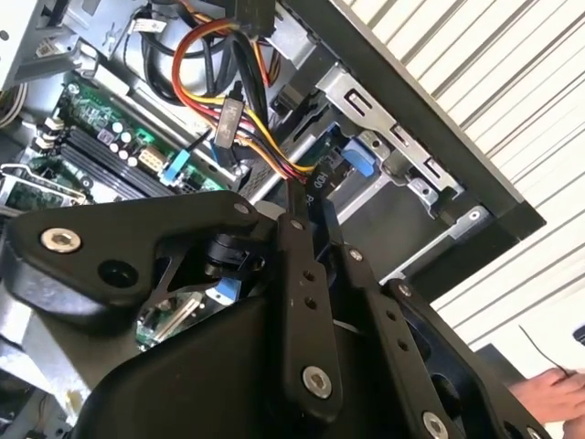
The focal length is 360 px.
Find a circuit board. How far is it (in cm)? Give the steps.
Position in the image: (88, 110)
Opposite edges: (126, 162), (148, 131)
Size in pixels = sqrt((148 - 126)**2 + (162 - 131)**2) = 38 px
Real size ~ 3.3 cm
Depth = focal length * real size / size in pixels = 360 * 3.3 / 38 = 31.3 cm
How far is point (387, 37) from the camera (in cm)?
28.2
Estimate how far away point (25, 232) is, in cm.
6.5
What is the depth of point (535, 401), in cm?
61.2
